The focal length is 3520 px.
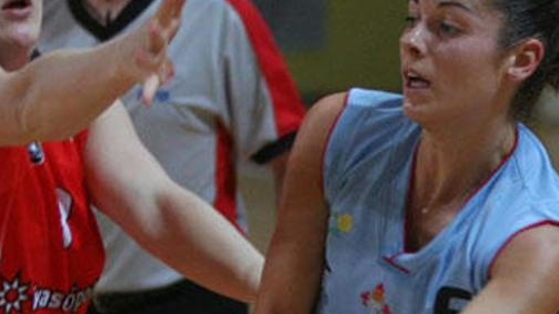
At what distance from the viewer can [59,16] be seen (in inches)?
347

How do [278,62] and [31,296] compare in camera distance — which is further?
[278,62]

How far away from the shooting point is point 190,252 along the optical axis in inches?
258

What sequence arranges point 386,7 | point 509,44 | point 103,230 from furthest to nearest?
point 386,7 → point 103,230 → point 509,44

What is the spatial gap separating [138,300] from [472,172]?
9.38 ft

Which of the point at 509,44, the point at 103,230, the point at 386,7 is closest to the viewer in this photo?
the point at 509,44

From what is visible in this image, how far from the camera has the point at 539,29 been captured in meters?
5.62

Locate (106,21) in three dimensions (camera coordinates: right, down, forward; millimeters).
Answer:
(-427, -334, 8681)

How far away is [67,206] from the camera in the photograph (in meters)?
6.16

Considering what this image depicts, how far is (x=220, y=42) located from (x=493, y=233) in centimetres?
343

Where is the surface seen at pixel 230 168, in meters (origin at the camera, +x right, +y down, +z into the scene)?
(-0.12, 0.03, 8.85)

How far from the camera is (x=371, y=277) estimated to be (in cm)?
563

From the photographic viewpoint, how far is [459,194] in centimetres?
567

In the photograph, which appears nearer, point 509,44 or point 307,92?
point 509,44

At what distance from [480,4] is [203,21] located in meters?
3.32

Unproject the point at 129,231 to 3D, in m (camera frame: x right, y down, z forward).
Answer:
(-0.28, 0.14, 6.60)

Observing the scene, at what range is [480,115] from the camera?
5.60m

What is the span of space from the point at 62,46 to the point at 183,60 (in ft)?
0.99

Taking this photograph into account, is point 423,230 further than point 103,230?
No

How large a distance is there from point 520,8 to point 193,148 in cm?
323

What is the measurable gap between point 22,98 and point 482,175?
85 centimetres

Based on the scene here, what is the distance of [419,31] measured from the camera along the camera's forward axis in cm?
546

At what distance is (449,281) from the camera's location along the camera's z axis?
543cm
